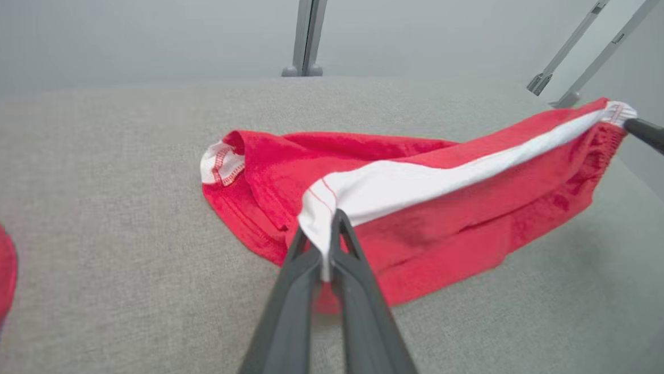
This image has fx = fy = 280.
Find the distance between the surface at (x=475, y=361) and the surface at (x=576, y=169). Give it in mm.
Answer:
174 millimeters.
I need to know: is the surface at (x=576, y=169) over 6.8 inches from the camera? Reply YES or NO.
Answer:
YES.
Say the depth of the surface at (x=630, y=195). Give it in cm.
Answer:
41.3 centimeters.
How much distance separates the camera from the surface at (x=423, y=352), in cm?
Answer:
20.8 centimeters.
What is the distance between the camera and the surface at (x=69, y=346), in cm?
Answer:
16.2 centimeters.
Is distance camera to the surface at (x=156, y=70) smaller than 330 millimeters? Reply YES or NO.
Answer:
NO.
